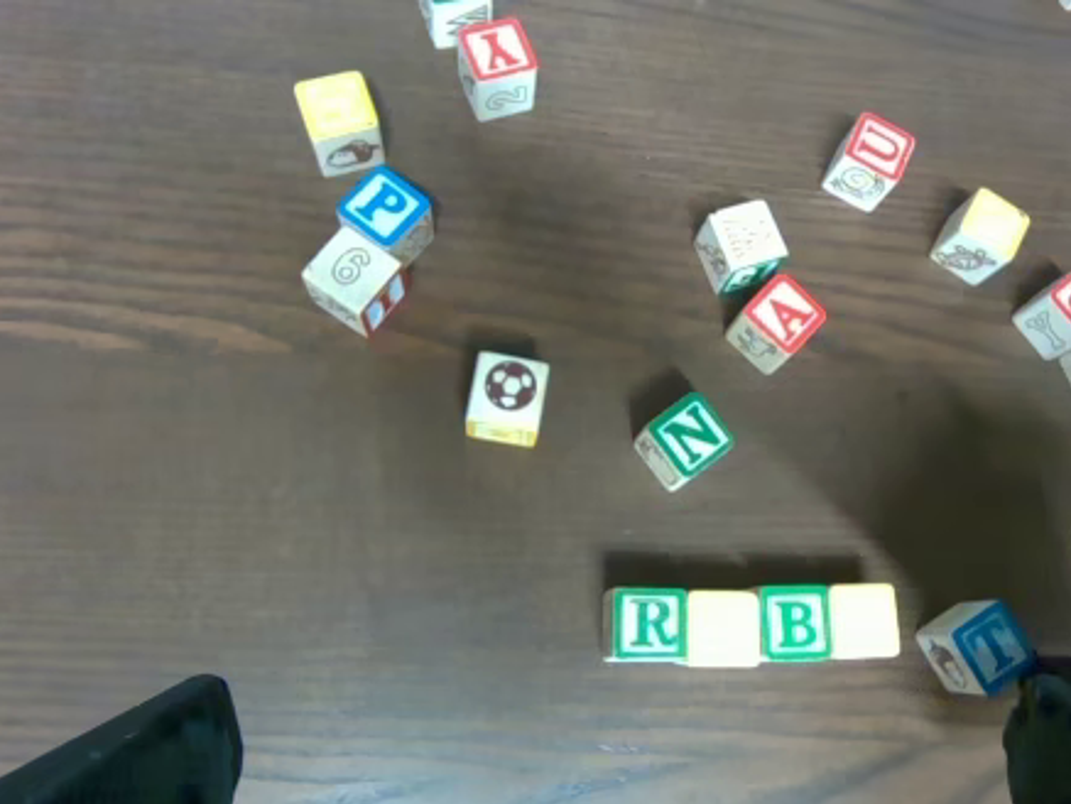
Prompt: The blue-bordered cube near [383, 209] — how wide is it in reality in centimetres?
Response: About 3.8cm, judging by the image.

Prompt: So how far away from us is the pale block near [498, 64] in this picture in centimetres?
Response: Around 36.6cm.

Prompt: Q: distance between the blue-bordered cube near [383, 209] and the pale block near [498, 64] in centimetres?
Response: Best guess: 9.1cm.

